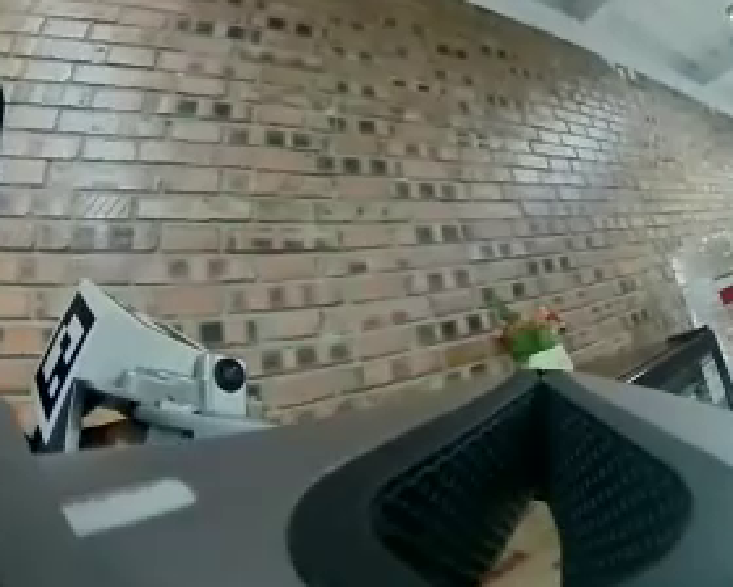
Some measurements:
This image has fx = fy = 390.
The distance between the camera and point (663, 213) comes out to 1399 mm.
Of point (713, 357) and point (294, 64), the one in front from the camera's view is point (713, 357).
The camera is separated from point (524, 148) by 1204 mm.
